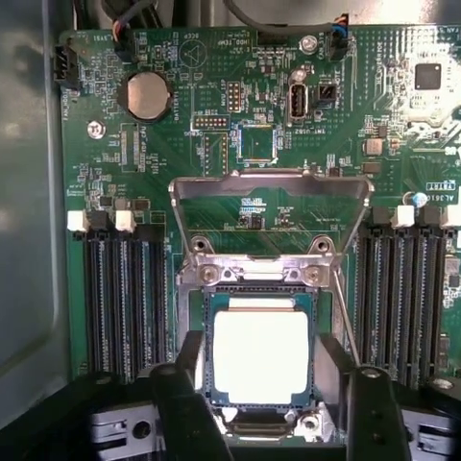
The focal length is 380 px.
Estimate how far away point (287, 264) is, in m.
0.17
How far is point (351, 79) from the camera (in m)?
0.16
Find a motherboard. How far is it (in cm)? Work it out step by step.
Location: (368, 153)
Edges: (295, 37), (299, 408)
Size in pixels = √((299 - 295)² + (408 - 37)²) = 371 px
True size ≈ 16.5 cm
Distance = focal length × true size / size in pixels = 380 × 16.5 / 371 = 16.9 cm
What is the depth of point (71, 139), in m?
0.17
